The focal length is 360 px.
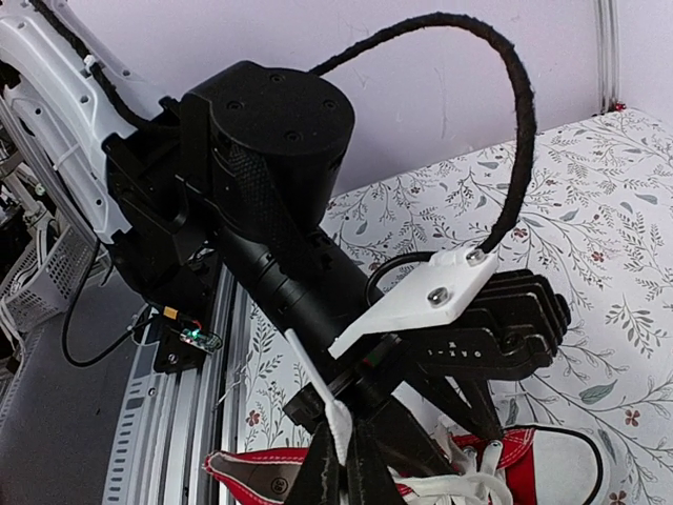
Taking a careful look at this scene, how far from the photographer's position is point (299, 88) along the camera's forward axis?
0.141 m

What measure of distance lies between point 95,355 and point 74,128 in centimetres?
38.1

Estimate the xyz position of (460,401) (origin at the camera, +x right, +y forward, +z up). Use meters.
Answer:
(0.063, 0.167, -0.078)

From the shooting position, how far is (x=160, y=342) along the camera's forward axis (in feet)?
1.290

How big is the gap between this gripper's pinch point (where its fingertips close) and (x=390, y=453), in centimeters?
6.9

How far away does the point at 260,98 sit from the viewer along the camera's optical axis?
13.3cm

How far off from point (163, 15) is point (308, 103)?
0.447m

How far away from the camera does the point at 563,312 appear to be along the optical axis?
0.101 meters

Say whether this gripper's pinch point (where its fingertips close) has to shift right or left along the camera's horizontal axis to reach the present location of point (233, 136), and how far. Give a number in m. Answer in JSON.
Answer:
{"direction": "left", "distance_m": 0.038}

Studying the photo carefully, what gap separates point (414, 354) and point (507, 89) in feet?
1.848

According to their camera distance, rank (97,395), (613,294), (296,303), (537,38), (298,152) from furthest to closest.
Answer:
1. (537,38)
2. (97,395)
3. (613,294)
4. (296,303)
5. (298,152)

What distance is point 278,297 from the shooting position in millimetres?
181

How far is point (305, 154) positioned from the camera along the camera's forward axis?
12.2 cm

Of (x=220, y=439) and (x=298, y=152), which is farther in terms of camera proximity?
(x=220, y=439)

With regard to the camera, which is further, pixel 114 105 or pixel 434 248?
pixel 434 248

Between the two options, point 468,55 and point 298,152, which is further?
point 468,55

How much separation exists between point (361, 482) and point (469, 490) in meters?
0.134

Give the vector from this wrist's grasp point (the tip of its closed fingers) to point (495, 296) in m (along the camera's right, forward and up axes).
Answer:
(0.046, 0.006, 0.039)

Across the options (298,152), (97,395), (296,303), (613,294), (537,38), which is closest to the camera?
(298,152)

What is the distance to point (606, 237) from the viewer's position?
30.5 cm

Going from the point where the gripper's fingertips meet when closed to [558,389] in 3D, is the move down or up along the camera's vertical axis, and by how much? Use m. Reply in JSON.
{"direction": "down", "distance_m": 0.053}

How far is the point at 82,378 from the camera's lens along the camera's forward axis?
1.312 ft

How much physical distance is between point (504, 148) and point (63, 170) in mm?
563

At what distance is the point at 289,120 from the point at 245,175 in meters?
0.027

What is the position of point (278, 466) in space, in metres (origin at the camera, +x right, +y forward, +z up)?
(-0.039, 0.203, -0.141)

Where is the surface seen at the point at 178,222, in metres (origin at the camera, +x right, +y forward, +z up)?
(-0.089, 0.186, 0.016)

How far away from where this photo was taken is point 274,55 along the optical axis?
18.10 inches
